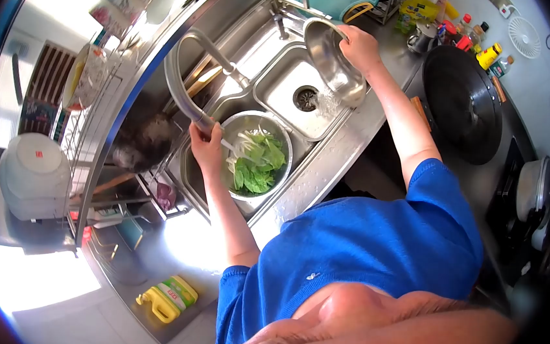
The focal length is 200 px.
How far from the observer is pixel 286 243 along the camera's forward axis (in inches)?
12.84

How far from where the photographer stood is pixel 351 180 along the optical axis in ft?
3.779

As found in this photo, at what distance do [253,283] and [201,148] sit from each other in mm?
290

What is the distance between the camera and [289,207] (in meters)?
0.608

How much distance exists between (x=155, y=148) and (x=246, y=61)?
17.27 inches

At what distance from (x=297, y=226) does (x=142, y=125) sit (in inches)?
18.13

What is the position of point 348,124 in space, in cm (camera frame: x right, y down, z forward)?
(23.1, -14.5, 58.0)

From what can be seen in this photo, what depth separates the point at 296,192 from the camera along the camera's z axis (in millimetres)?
604

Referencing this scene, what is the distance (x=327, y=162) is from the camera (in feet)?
1.923

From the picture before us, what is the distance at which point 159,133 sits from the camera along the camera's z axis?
0.485m

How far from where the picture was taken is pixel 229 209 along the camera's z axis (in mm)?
421

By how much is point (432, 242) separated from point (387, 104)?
0.915ft

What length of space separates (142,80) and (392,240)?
0.372 meters

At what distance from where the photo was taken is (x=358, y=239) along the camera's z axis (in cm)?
24.4

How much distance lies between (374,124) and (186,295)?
90.8 centimetres

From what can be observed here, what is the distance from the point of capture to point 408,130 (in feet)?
1.036

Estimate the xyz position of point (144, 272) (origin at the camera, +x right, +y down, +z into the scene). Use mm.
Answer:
(-542, 439, 632)

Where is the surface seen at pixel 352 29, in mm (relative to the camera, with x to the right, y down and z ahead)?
(165, -293, 313)
